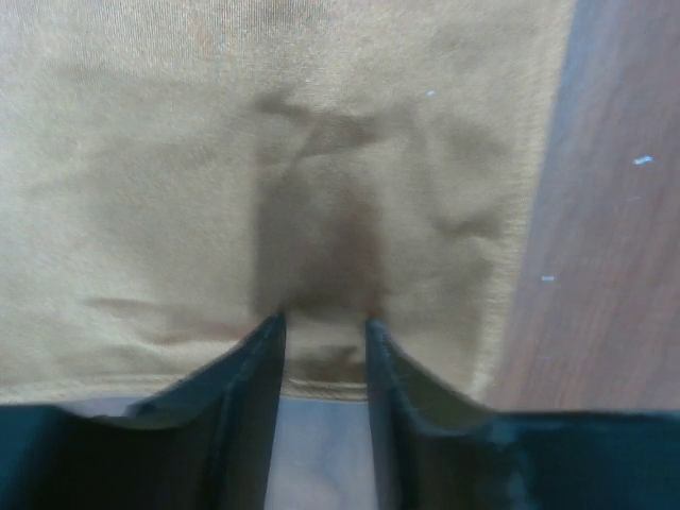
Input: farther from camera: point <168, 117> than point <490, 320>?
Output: No
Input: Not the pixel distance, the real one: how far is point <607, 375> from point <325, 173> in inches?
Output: 5.6 inches
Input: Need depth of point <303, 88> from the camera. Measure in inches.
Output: 4.9 inches
